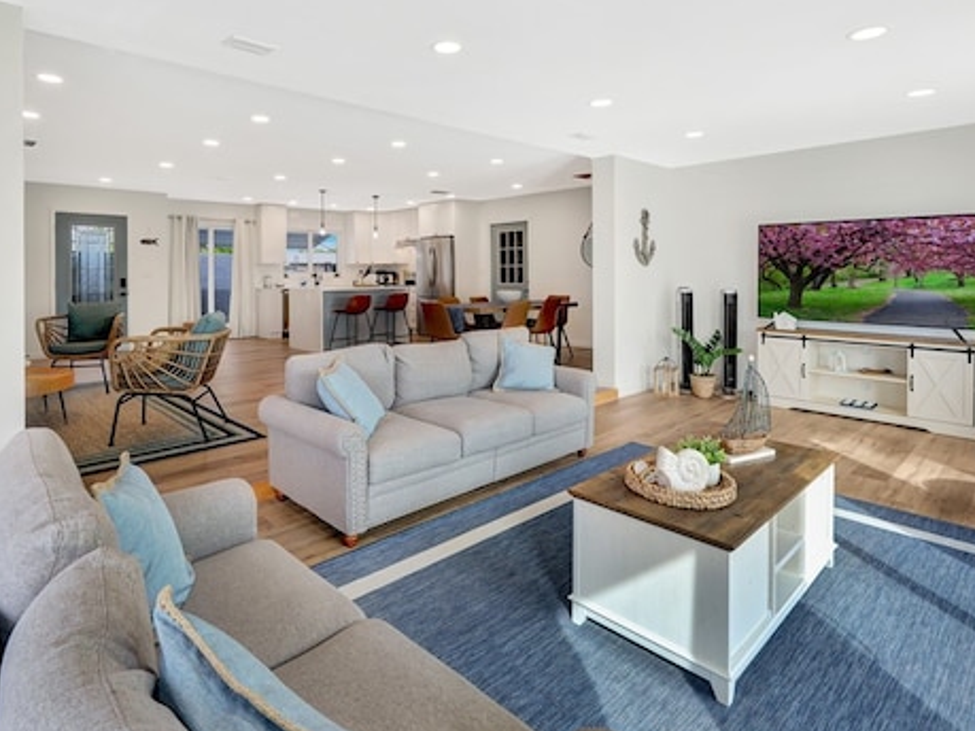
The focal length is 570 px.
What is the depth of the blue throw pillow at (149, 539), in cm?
146.4
